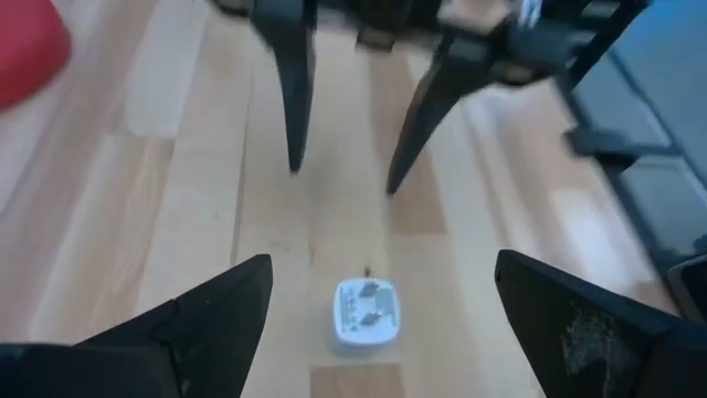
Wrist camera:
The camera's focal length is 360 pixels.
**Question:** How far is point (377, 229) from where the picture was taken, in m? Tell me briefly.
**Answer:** 0.226 metres from the camera.

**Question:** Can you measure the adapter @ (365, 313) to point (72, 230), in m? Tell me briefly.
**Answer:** Somewhere around 0.168 metres.

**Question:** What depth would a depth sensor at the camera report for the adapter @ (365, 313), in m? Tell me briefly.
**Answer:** 0.162 metres or so.

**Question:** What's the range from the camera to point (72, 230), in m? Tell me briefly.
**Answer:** Around 0.195 metres.

